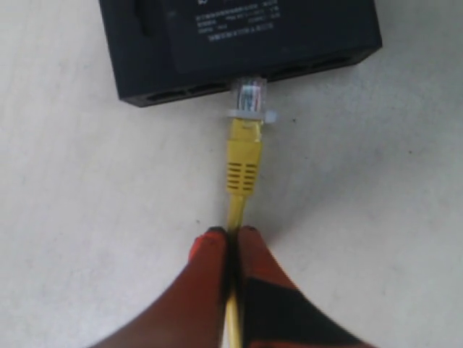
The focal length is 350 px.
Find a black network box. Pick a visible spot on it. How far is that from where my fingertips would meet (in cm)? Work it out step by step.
Where the fingertips would meet: pixel (235, 253), depth ≈ 12.0 cm
Black network box: pixel (176, 50), depth ≈ 10.7 cm
Ahead = object depth - fingertip depth = 10.7 - 12.0 = -1.3 cm
Right of the fingertips ≈ -1.8 cm
Down from the fingertips ≈ -6.4 cm
Distance = √(ahead² + right² + down²) = √((-1.3)² + (-1.8)² + (-6.4)²) = 6.8 cm
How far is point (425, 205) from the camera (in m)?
0.130
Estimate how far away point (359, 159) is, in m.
0.130
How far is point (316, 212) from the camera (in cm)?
13.1
